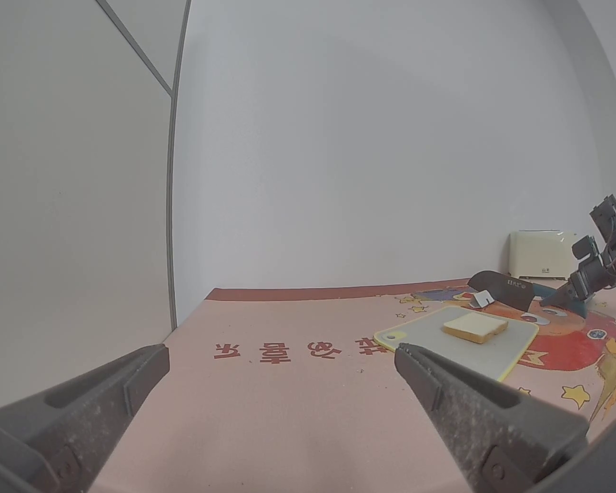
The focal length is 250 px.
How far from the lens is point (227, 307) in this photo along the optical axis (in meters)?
0.518

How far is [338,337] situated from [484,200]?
768 mm

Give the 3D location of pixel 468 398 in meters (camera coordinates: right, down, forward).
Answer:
(0.048, 0.045, 0.061)

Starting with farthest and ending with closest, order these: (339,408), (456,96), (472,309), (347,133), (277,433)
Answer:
(456,96) > (347,133) > (472,309) > (339,408) > (277,433)

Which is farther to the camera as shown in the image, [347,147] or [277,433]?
[347,147]

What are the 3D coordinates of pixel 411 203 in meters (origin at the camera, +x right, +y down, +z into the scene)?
(0.324, -0.129, 0.747)

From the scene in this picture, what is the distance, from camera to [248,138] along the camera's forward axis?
660 millimetres

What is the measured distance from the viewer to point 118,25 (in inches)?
6.55

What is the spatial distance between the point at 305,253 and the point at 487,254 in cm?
66.2

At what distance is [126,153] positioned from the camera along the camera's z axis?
0.782 feet

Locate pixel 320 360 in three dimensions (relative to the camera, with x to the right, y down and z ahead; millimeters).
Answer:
(19, 152, 321)

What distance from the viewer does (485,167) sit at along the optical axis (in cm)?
78.7

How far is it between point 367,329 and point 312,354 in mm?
131

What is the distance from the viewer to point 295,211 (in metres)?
0.695

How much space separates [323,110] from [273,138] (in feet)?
0.581

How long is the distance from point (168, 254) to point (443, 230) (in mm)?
783

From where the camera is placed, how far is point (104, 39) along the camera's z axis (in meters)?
0.154

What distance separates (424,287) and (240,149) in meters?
0.662

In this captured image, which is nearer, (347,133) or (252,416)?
(252,416)

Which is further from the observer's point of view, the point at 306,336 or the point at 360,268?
the point at 360,268

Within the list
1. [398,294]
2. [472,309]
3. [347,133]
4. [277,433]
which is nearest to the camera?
[277,433]

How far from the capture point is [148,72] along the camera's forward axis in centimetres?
25.5

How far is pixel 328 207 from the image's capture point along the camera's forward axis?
2.322ft
